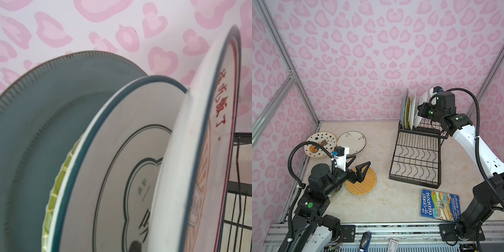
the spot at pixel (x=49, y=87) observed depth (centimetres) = 12.6
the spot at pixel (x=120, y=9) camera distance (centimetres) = 32.5
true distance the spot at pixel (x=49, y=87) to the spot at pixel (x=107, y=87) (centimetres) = 4.2
